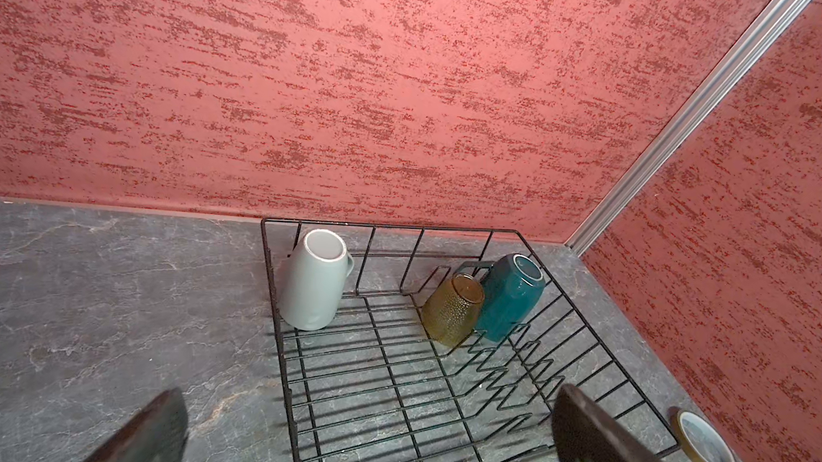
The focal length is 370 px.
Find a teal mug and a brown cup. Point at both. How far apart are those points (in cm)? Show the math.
Teal mug: pixel (513, 284), depth: about 51.8 cm
Brown cup: pixel (451, 309), depth: about 50.2 cm
Gap in the image plane: about 9.5 cm
Depth gap = 51.8 - 50.2 = 1.6 cm
Straight-line distance = sqrt(gap in the image plane^2 + depth gap^2) = sqrt(9.5^2 + 1.6^2) = 9.6 cm
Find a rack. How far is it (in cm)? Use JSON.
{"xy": [421, 428], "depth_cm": 45.5}
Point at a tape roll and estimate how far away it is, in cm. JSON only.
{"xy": [696, 435], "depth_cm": 60.2}
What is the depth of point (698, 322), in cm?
72.5
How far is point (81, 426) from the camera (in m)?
0.34
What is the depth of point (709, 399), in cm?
69.9
